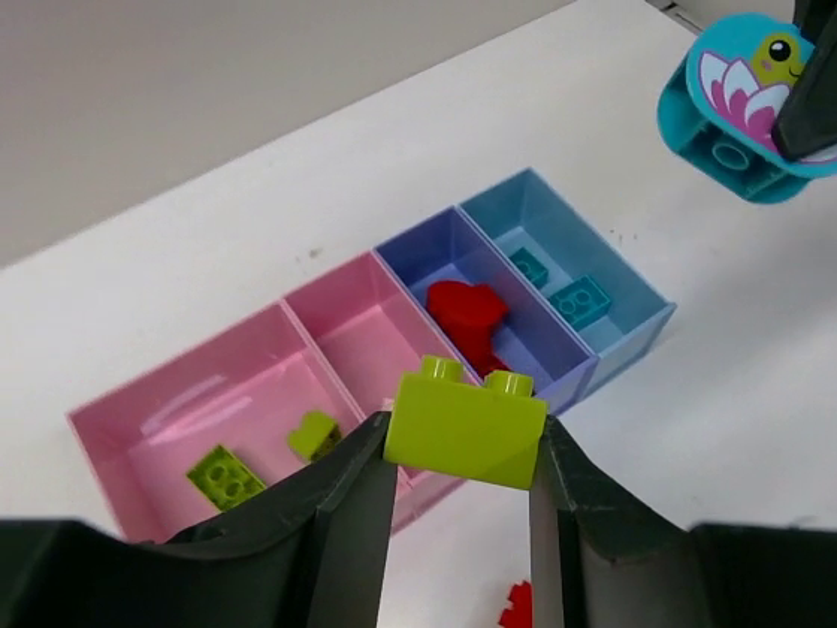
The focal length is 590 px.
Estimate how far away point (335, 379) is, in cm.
37.8
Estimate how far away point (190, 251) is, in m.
0.508
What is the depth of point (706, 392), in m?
0.464
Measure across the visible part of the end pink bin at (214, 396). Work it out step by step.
True span ≈ 22.5 cm
Edge pixels: (101, 487), (419, 314)
Apparent span = sqrt((419 - 101)^2 + (487 - 314)^2) = 362 px
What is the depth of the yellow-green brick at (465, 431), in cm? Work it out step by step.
True span ≈ 1.8 cm
Edge pixels: (456, 474), (475, 386)
Apparent span = sqrt((475 - 456)^2 + (474 - 386)^2) = 90 px
Distance from the camera = focal length * true span / apparent span = 590 * 1.8 / 90 = 11.8 cm
